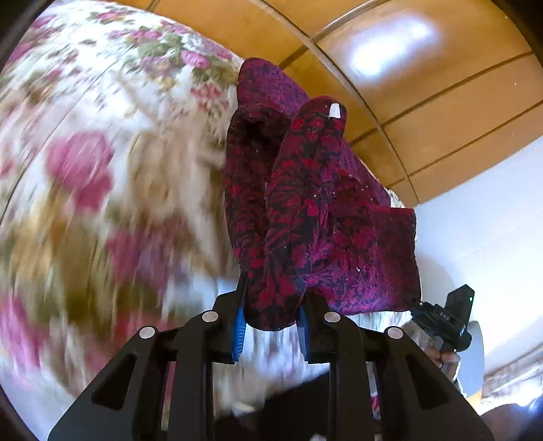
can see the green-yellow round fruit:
nope
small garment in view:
yep
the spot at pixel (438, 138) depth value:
0.613 m
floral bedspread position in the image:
(101, 169)
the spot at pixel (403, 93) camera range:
0.474 m
